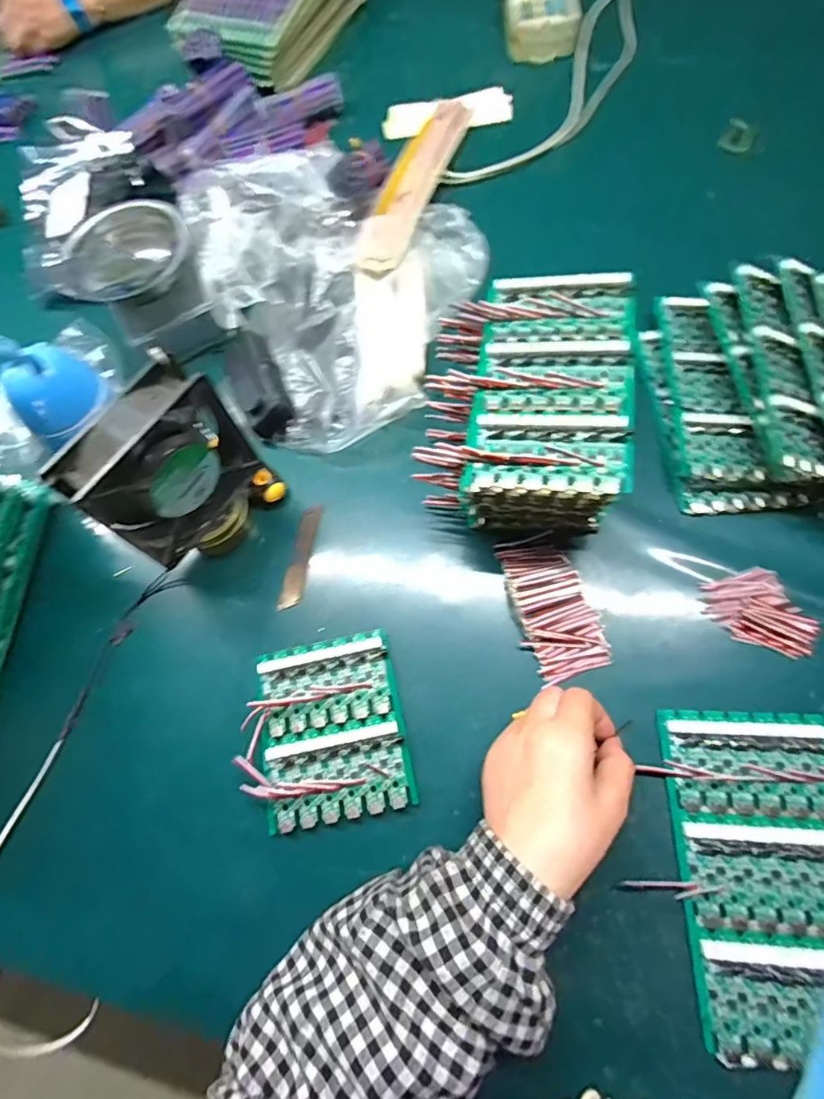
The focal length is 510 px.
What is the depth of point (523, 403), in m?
0.36
